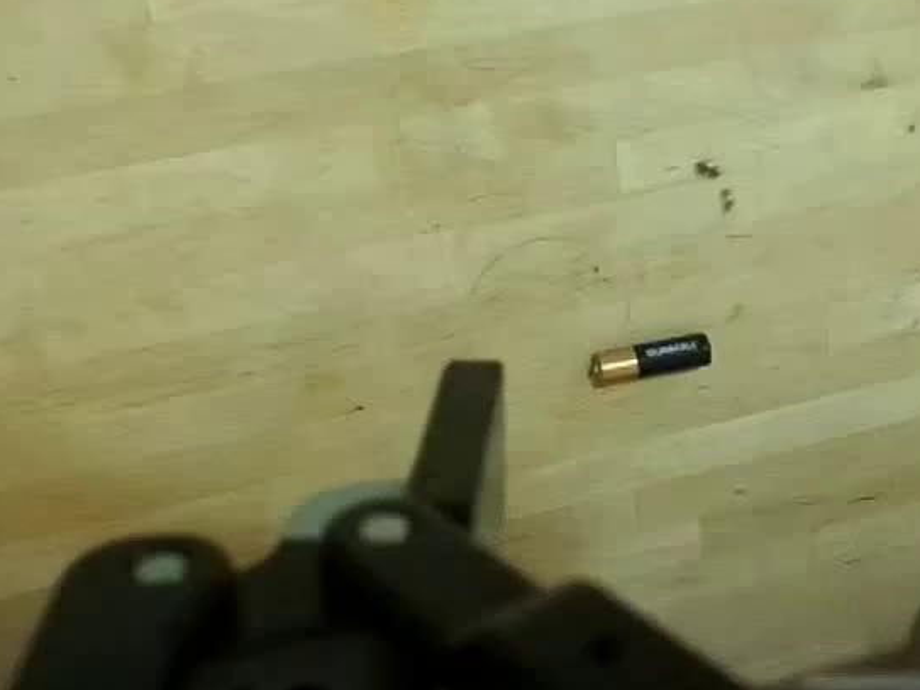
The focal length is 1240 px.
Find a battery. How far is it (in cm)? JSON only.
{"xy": [651, 358], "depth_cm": 52.5}
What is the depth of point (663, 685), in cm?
8.7
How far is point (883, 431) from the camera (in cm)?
58.2
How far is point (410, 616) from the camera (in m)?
0.104
